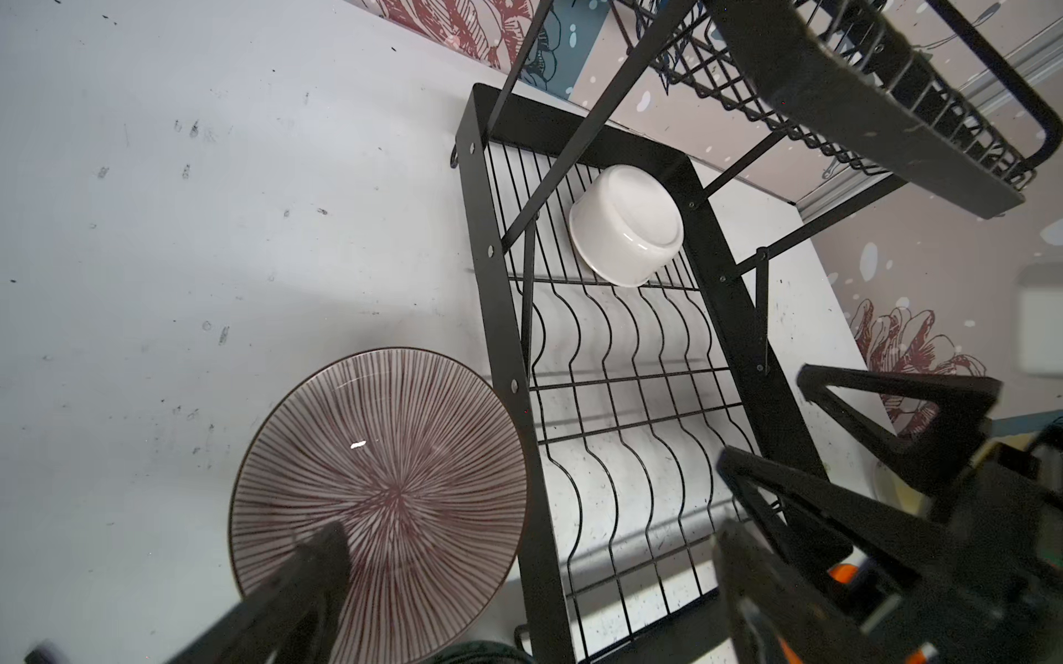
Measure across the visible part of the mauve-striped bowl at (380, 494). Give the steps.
True span ≈ 11.4 cm
Edges: (268, 415), (498, 587)
Span in pixels = sqrt((498 - 268)^2 + (587 - 415)^2) = 287 px
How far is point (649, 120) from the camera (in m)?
0.590
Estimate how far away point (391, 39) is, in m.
0.400
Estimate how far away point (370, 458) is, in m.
0.194
